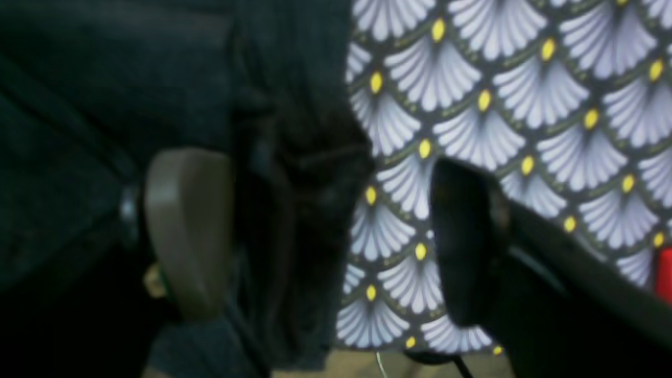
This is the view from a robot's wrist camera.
The distance between the lens and pixel 81,147 is 11.2 centimetres.
The distance between the lens and pixel 430,316 is 16.4 centimetres.
The distance between the lens and pixel 134,115 is 10.6 centimetres.
The distance between the lens and pixel 4,83 is 10.2 centimetres.
The distance between the lens and pixel 659,221 is 15.9 centimetres.
The distance between the lens and pixel 378,161 is 14.9 centimetres.
